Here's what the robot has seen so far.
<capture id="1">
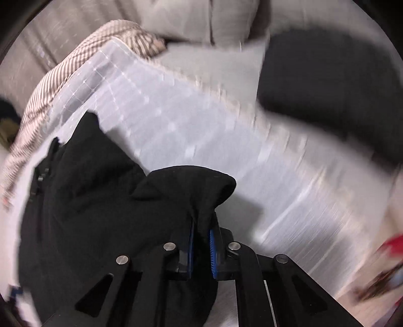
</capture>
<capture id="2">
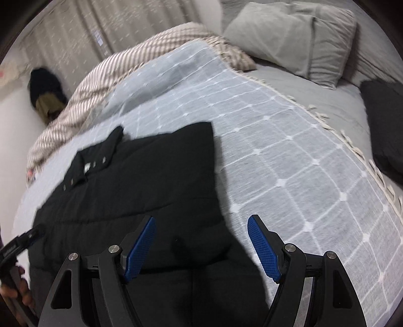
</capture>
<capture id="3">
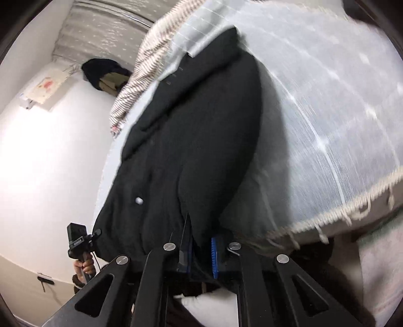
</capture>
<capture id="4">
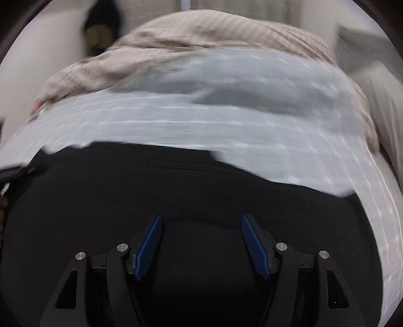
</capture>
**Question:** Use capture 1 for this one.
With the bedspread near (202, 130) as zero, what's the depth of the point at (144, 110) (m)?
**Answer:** Approx. 0.058 m.

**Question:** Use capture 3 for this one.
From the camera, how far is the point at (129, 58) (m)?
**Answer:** Approx. 1.372 m.

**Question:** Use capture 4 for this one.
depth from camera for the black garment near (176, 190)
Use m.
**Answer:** Approx. 0.136 m.

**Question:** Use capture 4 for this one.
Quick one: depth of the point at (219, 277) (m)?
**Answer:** Approx. 0.083 m.

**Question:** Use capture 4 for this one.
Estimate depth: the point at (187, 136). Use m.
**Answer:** Approx. 0.203 m.

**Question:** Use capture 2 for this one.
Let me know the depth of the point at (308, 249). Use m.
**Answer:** Approx. 0.111 m.

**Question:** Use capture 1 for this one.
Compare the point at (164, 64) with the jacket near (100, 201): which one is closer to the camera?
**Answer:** The jacket near (100, 201).

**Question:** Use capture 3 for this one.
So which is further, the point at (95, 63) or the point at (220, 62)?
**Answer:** The point at (95, 63).

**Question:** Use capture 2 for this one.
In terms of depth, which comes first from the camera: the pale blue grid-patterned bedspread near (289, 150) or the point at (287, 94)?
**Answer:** The pale blue grid-patterned bedspread near (289, 150).

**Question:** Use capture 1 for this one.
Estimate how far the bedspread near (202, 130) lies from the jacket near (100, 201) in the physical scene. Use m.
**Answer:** Approx. 0.163 m.

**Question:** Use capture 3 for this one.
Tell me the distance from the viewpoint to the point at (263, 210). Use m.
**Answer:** Approx. 0.133 m.

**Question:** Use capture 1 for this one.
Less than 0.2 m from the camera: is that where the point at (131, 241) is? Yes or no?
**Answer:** Yes.

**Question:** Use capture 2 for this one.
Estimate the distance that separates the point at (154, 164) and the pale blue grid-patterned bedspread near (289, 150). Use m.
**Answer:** Approx. 0.188 m.

